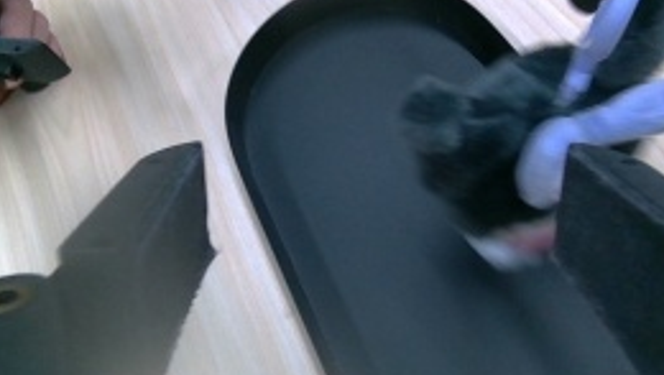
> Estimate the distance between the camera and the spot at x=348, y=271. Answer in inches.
11.0
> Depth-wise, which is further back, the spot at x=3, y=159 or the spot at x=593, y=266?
spot at x=3, y=159
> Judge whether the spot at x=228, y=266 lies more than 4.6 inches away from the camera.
Yes
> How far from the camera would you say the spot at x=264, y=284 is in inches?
11.3
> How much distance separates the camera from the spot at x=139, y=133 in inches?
13.1
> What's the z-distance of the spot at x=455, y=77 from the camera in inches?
12.2
